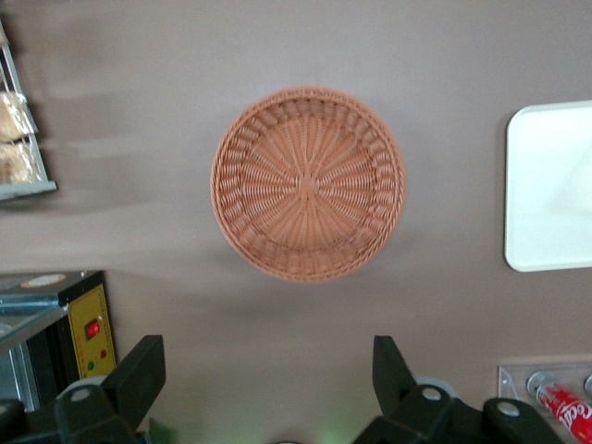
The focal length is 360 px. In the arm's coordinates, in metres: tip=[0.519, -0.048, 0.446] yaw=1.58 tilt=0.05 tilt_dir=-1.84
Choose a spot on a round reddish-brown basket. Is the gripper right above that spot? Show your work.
Round reddish-brown basket: pixel (308, 183)
Going straight down, the gripper lands at: (302, 218)
Gap right in the image ≈ 0.012 m
Gap up in the image ≈ 0.057 m
Image right, in the arm's axes = (cos(yaw), sin(yaw)) = (cos(1.58), sin(1.58)) = (-0.009, 1.000)
Image up, in the arm's axes = (-sin(yaw), cos(yaw)) = (-1.000, -0.009)
Move = gap right × image right + gap up × image up = 0.012 × (-0.009, 1.000) + 0.057 × (-1.000, -0.009) = (-0.057, 0.011) m
New position = tip + move = (0.519, -0.048) + (-0.057, 0.011) = (0.462, -0.037) m
Distance to move = √((-0.057)² + 0.011²) = 0.058 m
Lined up (within 0.02 m)? 0.058 ≥ 0.02, so no
